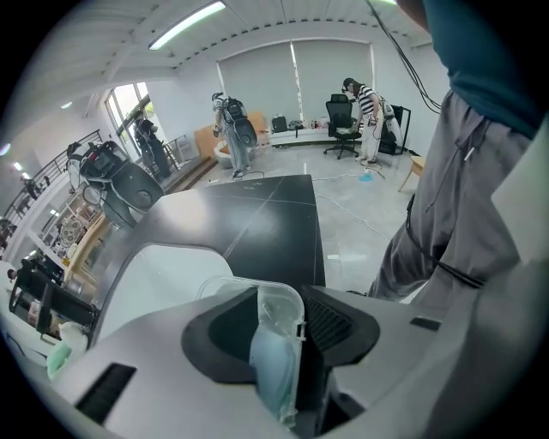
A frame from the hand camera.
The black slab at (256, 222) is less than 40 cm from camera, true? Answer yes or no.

Yes

